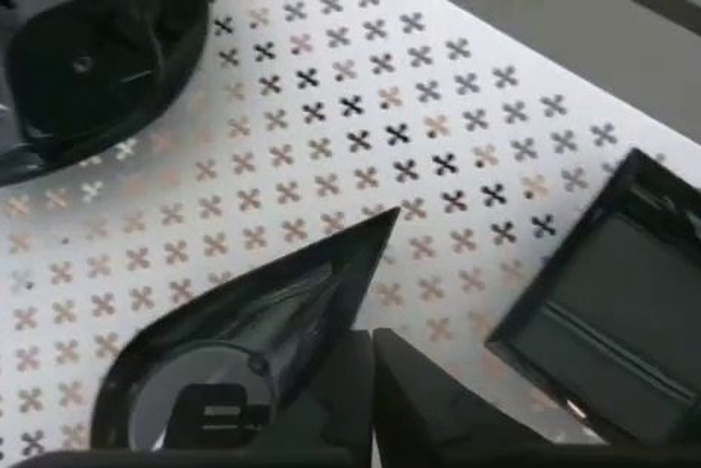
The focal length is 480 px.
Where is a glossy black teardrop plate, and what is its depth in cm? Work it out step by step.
Pixel: (216, 367)
Opposite edges: (91, 441), (365, 293)
Apparent size = √((365 - 91)² + (441 - 293)²) = 311 px
True size ≈ 7.9 cm
Distance from the camera = focal length × true size / apparent size = 480 × 7.9 / 311 = 12.2 cm
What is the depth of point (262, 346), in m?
0.117
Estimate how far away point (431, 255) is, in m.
0.130
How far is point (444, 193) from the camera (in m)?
0.132
